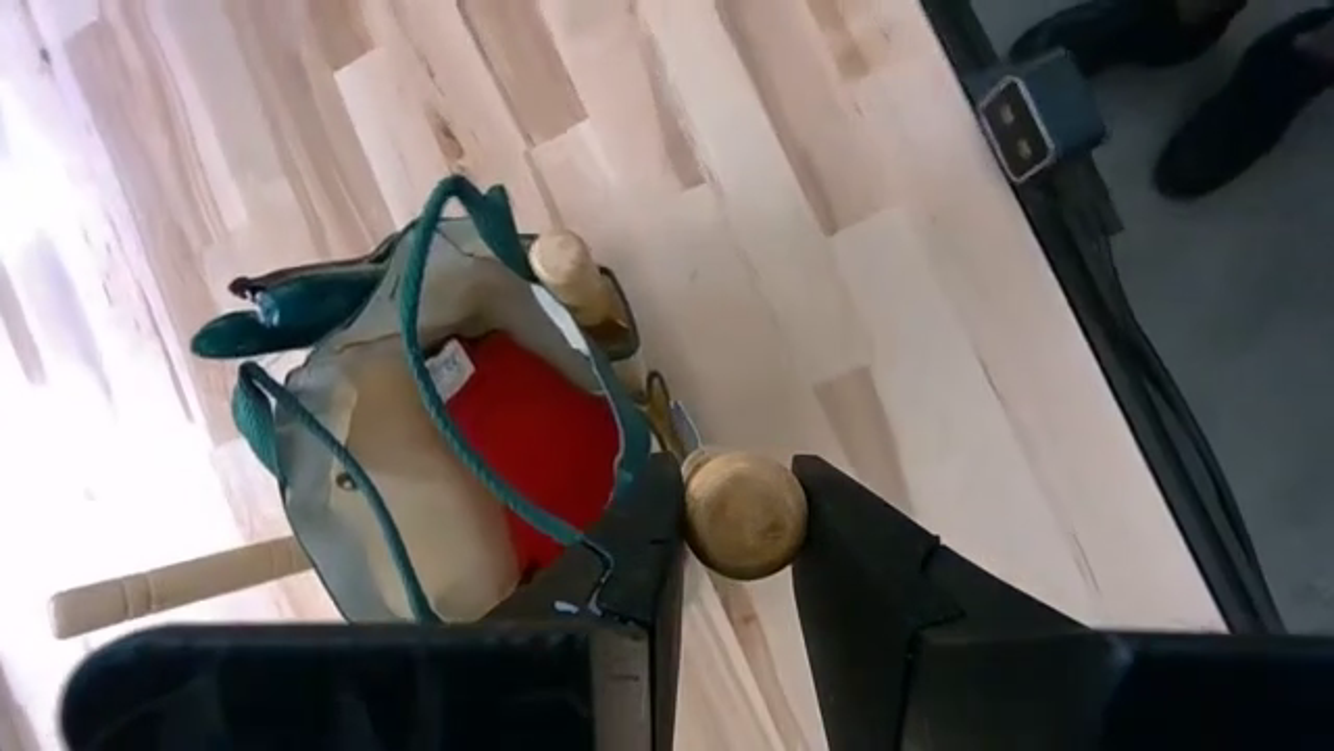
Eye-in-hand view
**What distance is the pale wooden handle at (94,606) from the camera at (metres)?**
About 0.234 metres from the camera.

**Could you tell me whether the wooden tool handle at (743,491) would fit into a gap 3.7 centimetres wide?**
yes

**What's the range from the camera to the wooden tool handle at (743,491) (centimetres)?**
The camera is 8.8 centimetres from the wooden tool handle at (743,491).

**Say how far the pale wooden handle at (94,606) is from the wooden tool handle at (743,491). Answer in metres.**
Just about 0.265 metres.

